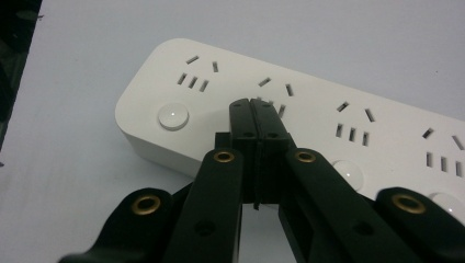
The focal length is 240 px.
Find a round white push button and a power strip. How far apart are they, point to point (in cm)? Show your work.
Round white push button: pixel (173, 113), depth ≈ 12.1 cm
Power strip: pixel (392, 145), depth ≈ 11.7 cm
Gap in the image plane ≈ 11.0 cm
Depth gap = 12.1 - 11.7 = 0.4 cm
Straight-line distance = √(gap in the image plane² + depth gap²) = √(11.0² + 0.4²) = 11.0 cm
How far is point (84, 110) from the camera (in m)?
0.155
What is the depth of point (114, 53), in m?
0.179
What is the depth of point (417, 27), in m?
0.198
